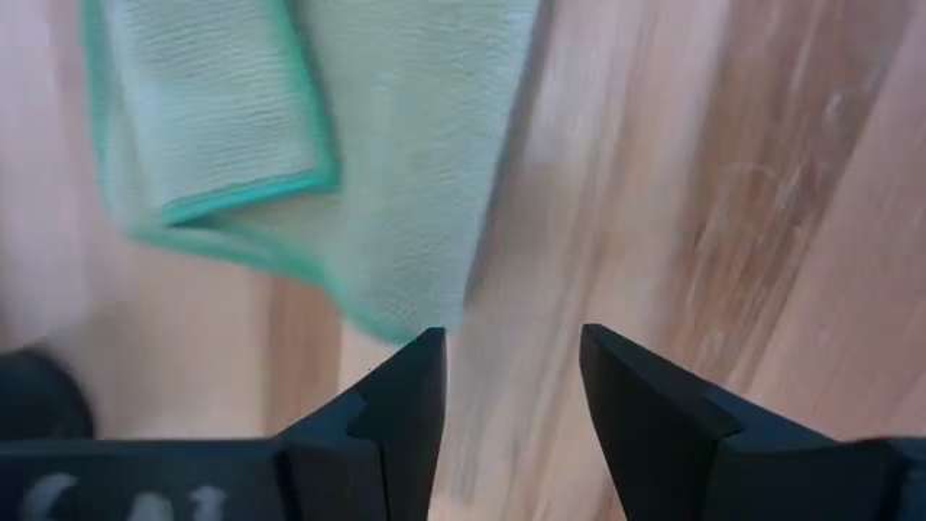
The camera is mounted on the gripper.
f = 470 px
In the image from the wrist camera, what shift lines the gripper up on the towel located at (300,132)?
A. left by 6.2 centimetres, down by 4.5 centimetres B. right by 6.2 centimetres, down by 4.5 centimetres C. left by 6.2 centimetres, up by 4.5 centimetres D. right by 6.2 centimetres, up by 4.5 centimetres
C. left by 6.2 centimetres, up by 4.5 centimetres

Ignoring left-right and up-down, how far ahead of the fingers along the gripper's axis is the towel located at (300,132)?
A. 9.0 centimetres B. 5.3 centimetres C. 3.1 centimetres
B. 5.3 centimetres

